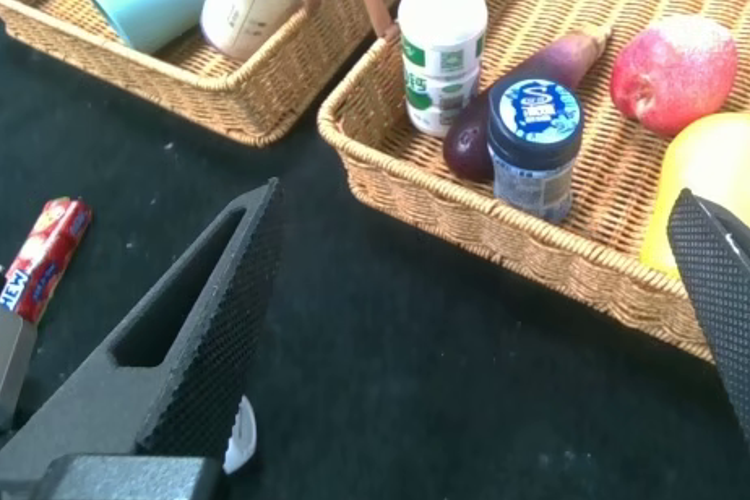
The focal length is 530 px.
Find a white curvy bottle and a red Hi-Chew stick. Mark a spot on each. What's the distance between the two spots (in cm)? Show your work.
White curvy bottle: at (443, 10), depth ≈ 28.3 cm
Red Hi-Chew stick: at (36, 271), depth ≈ 36.5 cm
Offset in the image plane ≈ 32.0 cm
Depth offset = 36.5 - 28.3 = 8.2 cm
Distance = √(offset in the image plane² + depth offset²) = √(32.0² + 8.2²) = 33.0 cm
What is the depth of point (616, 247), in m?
0.321
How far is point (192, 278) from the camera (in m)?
0.095
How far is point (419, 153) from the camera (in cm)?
37.9
